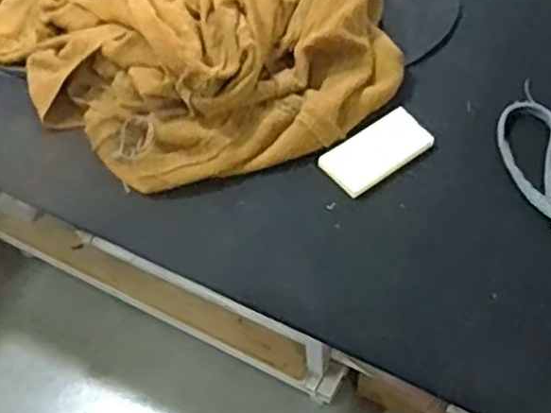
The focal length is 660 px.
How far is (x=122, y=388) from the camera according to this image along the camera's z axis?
1623 millimetres

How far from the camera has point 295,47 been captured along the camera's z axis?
1.164 meters

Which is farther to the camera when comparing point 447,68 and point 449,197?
point 447,68

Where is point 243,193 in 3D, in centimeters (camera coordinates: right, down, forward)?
(-4.9, -1.6, 106.1)

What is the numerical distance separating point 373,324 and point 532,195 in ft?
1.037

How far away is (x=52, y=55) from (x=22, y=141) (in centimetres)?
15.7

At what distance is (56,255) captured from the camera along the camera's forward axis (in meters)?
1.676

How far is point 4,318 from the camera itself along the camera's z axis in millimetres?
1789

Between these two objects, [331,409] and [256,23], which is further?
[331,409]

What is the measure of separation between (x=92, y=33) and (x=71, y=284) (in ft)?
2.726

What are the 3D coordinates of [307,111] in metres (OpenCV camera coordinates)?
(0.053, -0.144, 1.072)

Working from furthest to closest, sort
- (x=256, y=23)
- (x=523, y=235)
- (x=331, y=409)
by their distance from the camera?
1. (x=331, y=409)
2. (x=256, y=23)
3. (x=523, y=235)

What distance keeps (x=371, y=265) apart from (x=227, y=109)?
0.336 m

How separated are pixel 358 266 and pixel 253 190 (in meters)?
0.207

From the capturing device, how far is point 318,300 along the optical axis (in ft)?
3.275

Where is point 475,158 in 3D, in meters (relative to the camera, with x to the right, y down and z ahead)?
(0.324, -0.073, 1.066)

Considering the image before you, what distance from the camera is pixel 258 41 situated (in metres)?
1.067

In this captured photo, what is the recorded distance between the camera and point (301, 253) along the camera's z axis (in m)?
1.015

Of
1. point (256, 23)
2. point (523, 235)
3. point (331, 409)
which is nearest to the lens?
point (523, 235)

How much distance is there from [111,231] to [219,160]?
20.9cm

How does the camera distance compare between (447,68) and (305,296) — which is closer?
(305,296)

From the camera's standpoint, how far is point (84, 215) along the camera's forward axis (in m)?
1.088

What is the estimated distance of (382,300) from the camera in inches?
38.75
